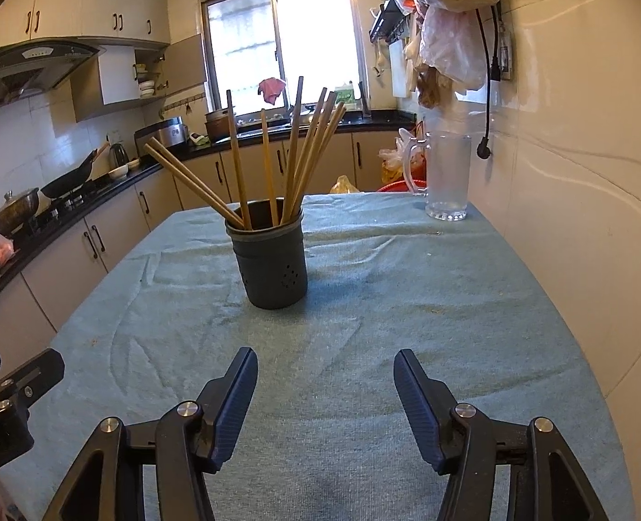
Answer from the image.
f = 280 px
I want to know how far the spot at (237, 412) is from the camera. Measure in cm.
I'd say 8.4 centimeters.
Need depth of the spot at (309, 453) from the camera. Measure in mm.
Maybe 168 millimeters.
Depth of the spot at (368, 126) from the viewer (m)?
About 1.323 meters from the camera.
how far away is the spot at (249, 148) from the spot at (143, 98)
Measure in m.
I'd say 1.031 meters.
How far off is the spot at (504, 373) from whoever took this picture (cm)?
The spot at (504, 373) sits about 19.8 centimeters away.
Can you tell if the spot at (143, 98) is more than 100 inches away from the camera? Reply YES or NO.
NO
